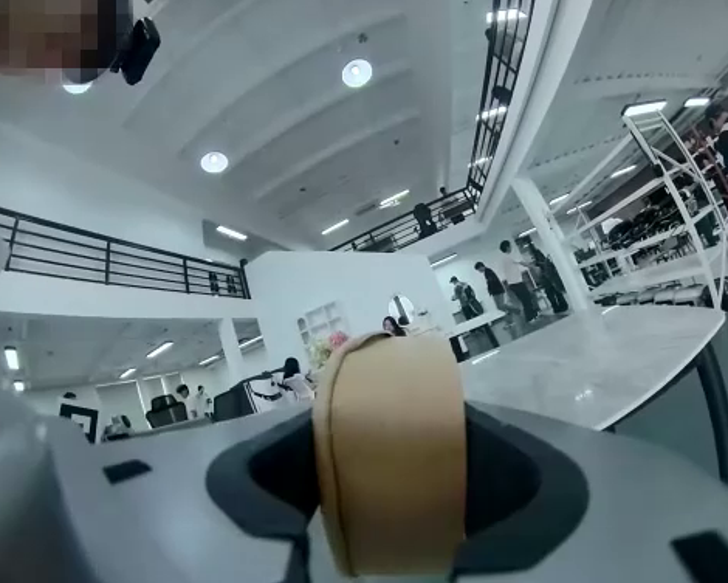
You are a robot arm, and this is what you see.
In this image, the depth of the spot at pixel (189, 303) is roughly 144 in.
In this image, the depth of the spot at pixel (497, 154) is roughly 111 in.
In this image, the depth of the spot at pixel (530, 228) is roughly 221 in.
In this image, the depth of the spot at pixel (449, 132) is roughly 186 in.
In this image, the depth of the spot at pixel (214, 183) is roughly 212 in.
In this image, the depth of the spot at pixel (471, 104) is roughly 192 in.
